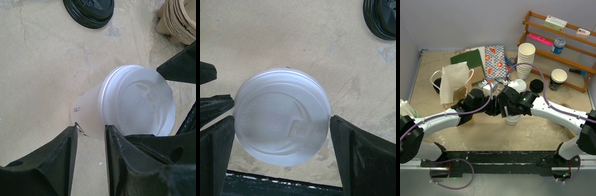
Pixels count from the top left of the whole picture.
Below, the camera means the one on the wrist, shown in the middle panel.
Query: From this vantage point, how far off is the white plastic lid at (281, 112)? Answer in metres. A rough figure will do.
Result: The camera is separated from the white plastic lid at (281, 112) by 0.14 m.
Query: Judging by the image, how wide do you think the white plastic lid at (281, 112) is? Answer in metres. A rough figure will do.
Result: Side to side, the width of the white plastic lid at (281, 112) is about 0.08 m.
